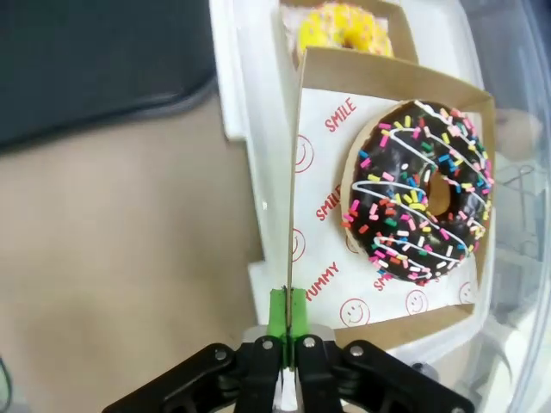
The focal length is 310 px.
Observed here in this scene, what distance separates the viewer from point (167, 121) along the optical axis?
0.707ft

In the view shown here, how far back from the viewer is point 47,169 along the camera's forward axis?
20.3 centimetres

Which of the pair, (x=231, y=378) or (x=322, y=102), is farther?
(x=322, y=102)

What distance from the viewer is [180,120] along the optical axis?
0.217 metres

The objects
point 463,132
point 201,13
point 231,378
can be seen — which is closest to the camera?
point 231,378

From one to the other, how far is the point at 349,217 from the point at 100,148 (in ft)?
0.607

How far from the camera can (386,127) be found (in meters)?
0.136

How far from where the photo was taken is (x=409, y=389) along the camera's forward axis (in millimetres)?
74

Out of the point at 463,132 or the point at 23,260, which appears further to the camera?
the point at 23,260

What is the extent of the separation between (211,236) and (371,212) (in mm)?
132

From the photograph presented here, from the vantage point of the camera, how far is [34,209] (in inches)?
8.11

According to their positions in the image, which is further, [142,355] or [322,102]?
[142,355]

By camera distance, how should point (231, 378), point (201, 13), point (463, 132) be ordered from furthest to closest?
1. point (201, 13)
2. point (463, 132)
3. point (231, 378)

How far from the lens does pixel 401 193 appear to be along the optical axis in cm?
13.7

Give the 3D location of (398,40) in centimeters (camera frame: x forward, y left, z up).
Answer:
(20.6, -10.0, 13.8)

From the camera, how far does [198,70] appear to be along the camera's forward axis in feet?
0.690

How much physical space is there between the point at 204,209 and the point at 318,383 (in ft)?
0.564

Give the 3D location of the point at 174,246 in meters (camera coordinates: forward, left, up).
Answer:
(0.231, 0.073, -0.023)

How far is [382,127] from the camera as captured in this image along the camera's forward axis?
5.37 inches

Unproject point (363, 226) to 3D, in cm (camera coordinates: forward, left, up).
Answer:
(14.4, -4.4, -0.5)

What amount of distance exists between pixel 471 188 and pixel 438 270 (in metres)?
0.047

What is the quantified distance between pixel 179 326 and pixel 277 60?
219 mm

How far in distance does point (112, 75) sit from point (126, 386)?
0.866ft
